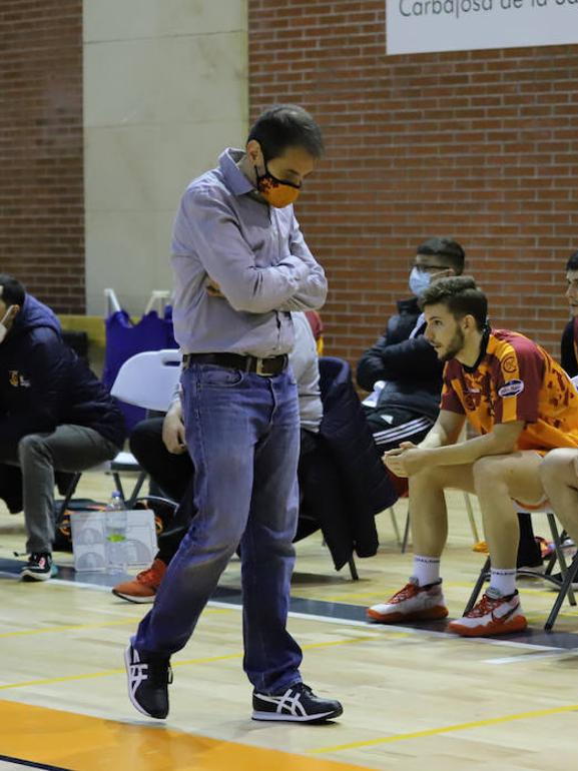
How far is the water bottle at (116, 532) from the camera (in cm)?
1411.1
